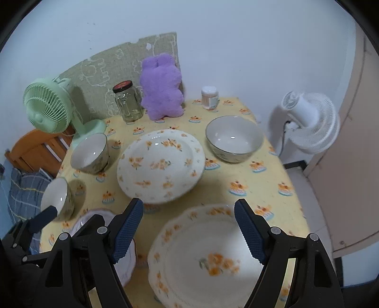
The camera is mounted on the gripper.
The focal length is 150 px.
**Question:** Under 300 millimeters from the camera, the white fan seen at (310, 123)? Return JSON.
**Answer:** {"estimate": false}

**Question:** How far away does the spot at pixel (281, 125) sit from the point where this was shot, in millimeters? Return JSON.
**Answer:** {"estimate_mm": 688}

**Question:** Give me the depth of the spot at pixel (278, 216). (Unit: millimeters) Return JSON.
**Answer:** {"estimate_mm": 241}

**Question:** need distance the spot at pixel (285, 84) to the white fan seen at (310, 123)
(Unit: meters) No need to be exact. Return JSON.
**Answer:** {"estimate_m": 0.22}

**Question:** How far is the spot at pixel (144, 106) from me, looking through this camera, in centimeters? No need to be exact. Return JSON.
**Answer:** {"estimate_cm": 44}

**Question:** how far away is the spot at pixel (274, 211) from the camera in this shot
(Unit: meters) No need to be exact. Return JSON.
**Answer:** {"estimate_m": 0.25}

